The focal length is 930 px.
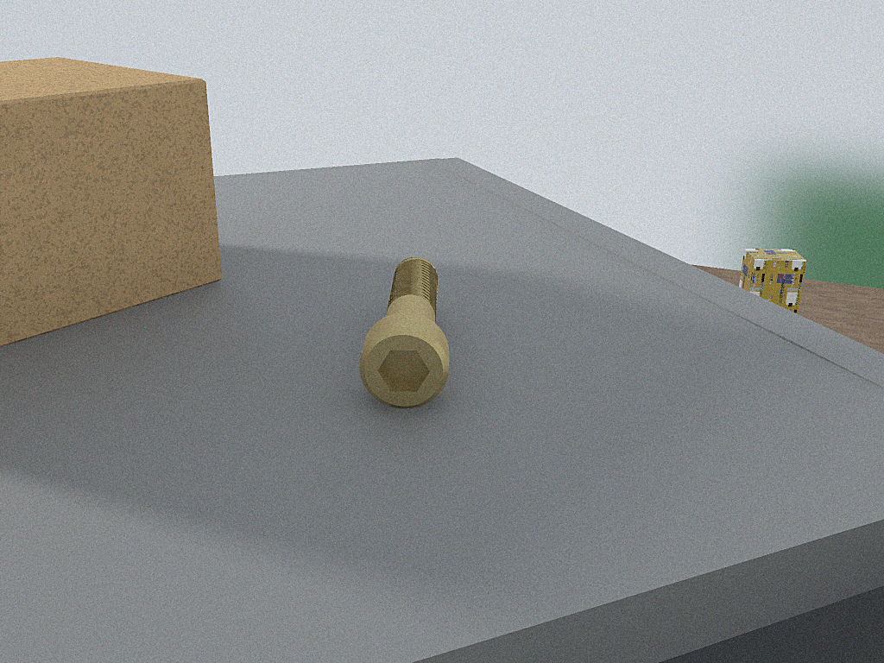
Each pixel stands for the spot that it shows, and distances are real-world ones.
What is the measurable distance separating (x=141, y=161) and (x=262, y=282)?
49mm

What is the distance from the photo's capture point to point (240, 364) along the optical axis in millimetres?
215

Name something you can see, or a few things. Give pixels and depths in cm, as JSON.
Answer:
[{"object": "bolt", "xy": [407, 342], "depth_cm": 18.9}]

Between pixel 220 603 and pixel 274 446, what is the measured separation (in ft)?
0.15

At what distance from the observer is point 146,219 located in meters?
0.24

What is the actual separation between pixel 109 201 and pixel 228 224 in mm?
90

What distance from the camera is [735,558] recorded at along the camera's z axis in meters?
0.15

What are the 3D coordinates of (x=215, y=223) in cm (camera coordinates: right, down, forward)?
(-6.4, -3.1, 26.1)

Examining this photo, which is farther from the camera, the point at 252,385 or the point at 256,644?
the point at 252,385

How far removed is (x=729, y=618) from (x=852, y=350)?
3.99 inches

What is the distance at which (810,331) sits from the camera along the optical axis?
23.7 centimetres

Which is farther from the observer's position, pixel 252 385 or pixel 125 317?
pixel 125 317

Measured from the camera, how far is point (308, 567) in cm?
14.5

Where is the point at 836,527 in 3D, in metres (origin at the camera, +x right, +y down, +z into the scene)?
(0.067, 0.033, 0.157)

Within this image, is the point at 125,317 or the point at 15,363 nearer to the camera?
the point at 15,363

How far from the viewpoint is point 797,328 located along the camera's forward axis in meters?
0.24

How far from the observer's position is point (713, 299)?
0.850 ft

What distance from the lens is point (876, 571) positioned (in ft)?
0.54
